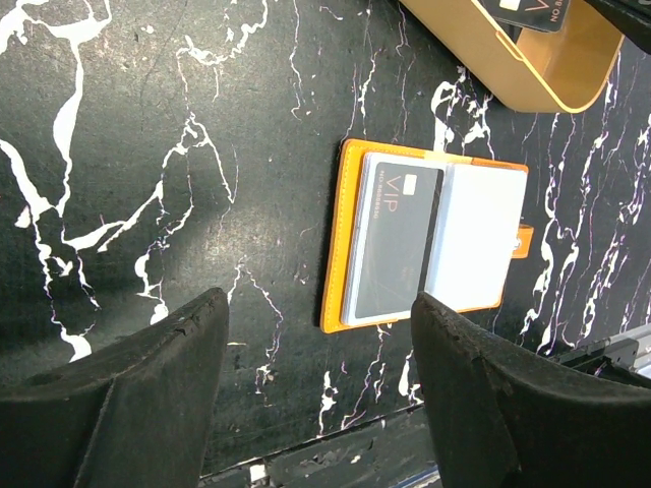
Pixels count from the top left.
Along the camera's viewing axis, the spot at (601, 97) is 35.4 centimetres out.
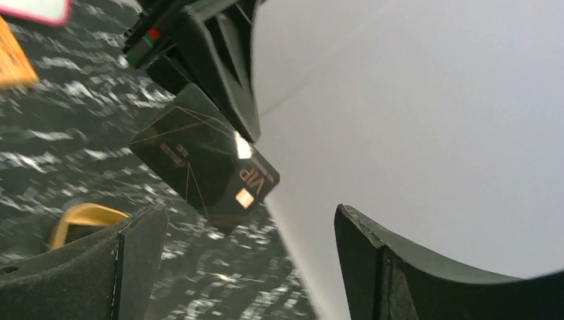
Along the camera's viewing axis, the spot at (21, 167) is 42.1 centimetres out.
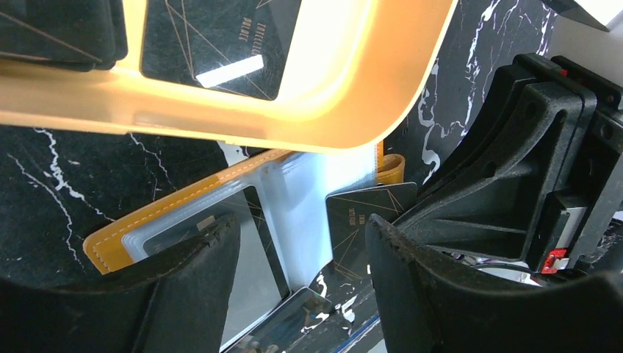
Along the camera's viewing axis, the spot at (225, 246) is 12.0 centimetres out.
